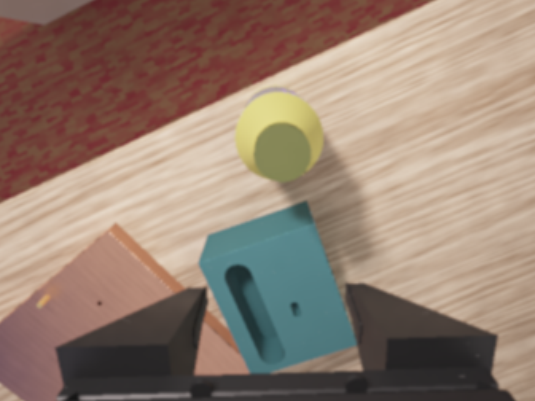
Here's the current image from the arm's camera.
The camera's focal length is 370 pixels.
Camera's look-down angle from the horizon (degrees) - 69°
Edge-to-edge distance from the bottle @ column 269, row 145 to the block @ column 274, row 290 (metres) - 0.054m
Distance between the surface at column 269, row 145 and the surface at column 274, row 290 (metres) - 0.162m
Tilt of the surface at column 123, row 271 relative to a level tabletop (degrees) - 0°
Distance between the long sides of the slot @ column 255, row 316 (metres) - 0.023m
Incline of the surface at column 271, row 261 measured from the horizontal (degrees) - 0°
